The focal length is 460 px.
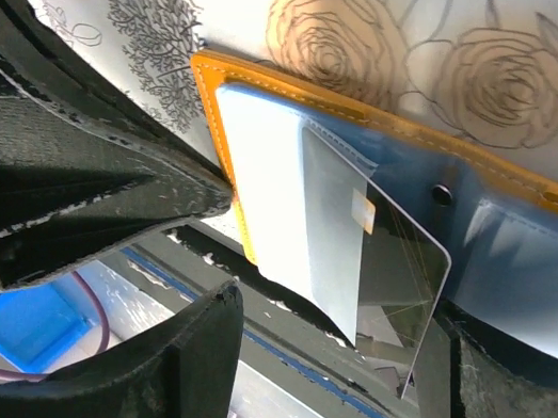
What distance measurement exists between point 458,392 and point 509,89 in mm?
61

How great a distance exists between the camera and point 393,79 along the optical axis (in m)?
0.104

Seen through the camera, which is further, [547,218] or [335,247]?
[335,247]

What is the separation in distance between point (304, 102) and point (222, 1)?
0.034m

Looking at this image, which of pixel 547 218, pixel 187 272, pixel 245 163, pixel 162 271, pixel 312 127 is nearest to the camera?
pixel 547 218

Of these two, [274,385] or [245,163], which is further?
[274,385]

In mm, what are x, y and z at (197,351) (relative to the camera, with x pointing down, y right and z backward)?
(31, -17, -100)

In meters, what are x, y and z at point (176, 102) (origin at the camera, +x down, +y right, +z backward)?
(-0.038, -0.036, -0.171)

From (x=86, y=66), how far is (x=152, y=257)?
0.644 ft

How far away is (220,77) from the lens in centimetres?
13.7

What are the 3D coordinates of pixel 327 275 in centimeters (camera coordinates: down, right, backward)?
(2.2, 1.6, -15.4)

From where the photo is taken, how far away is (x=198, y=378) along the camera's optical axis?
0.328 ft

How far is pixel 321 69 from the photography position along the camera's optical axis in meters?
0.116

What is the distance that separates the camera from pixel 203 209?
0.563ft

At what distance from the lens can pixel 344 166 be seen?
0.116m

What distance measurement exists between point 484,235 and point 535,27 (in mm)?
44

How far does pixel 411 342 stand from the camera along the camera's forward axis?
129 millimetres

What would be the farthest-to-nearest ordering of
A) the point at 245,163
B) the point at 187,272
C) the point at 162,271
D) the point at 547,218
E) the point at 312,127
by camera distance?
the point at 162,271, the point at 187,272, the point at 245,163, the point at 312,127, the point at 547,218

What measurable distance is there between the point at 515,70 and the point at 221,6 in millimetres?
77

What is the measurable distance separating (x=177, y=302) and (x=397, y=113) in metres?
0.263

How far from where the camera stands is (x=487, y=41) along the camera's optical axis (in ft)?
0.278

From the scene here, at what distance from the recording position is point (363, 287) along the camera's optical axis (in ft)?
0.446

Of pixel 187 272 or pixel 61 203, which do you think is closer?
pixel 61 203
